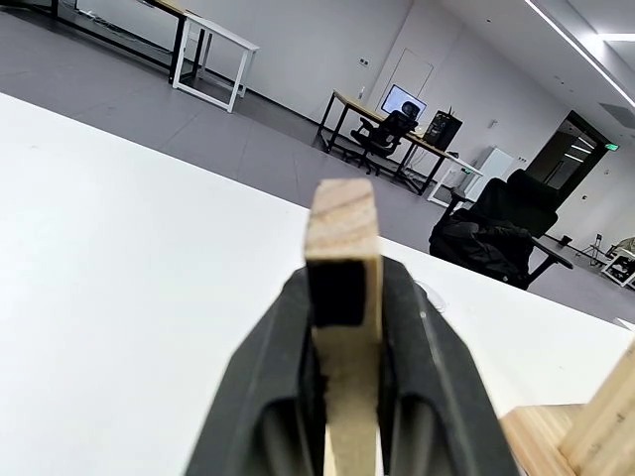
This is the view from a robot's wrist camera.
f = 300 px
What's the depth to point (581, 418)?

21.9cm.

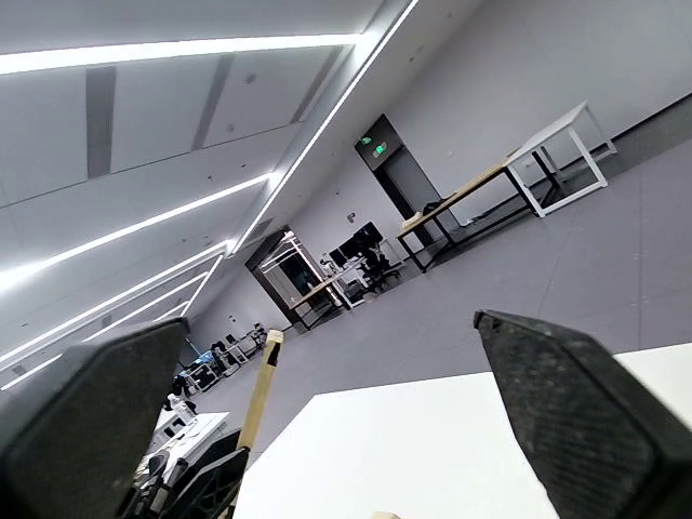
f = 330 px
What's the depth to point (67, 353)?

6.2cm.

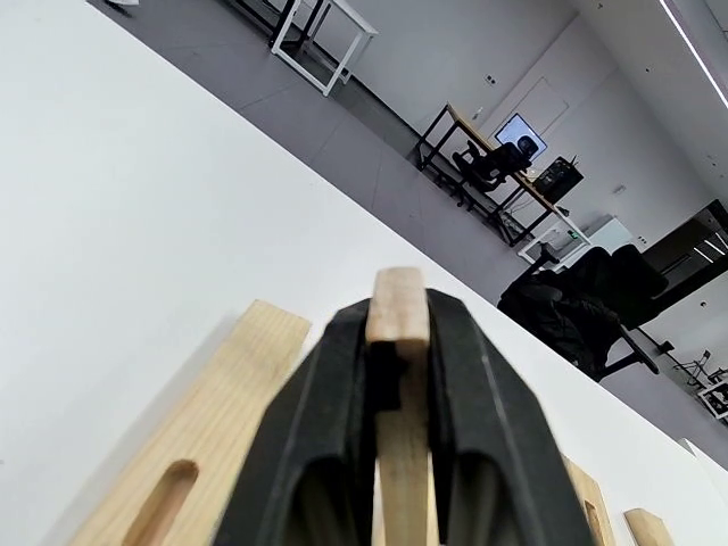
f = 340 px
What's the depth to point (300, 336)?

22.1cm.

